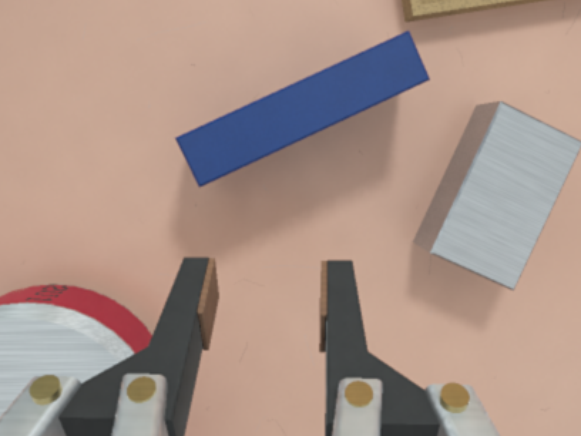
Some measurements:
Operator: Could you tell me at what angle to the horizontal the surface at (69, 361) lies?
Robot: 0°
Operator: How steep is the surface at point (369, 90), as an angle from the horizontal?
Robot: 0°
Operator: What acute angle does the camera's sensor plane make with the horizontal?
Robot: 8°
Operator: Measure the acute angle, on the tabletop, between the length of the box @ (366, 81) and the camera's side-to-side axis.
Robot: 25°
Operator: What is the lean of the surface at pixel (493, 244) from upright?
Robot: 90°
